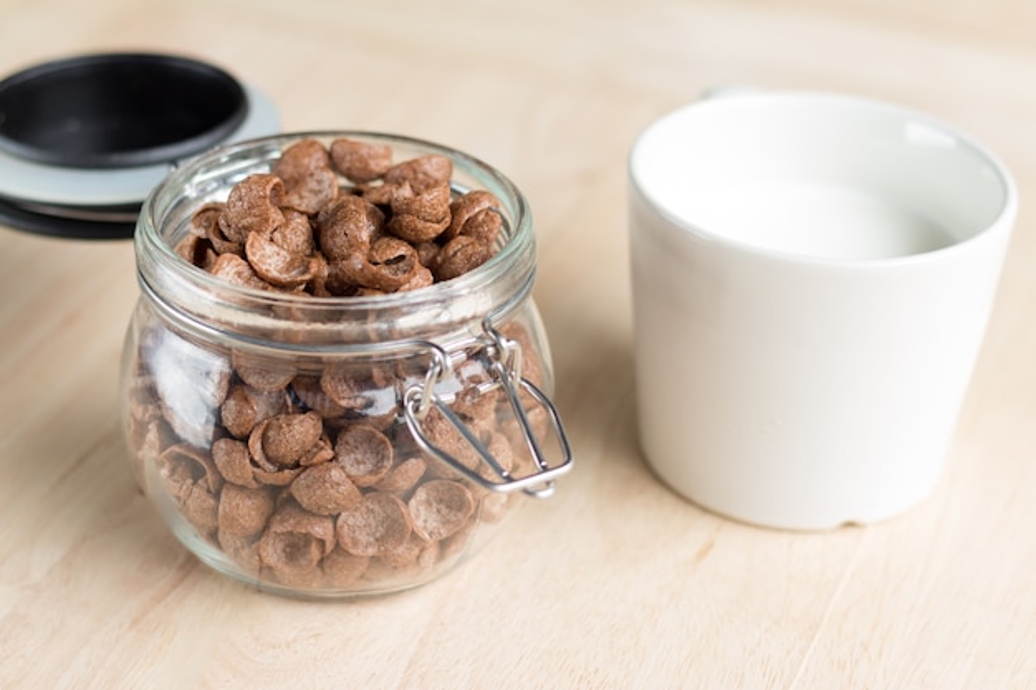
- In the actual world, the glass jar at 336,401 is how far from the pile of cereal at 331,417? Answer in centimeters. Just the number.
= 0.5
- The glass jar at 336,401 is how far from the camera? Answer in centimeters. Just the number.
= 50.6
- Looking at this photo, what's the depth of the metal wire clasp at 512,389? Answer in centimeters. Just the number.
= 50.9
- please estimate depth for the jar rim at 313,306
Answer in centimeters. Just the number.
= 49.5
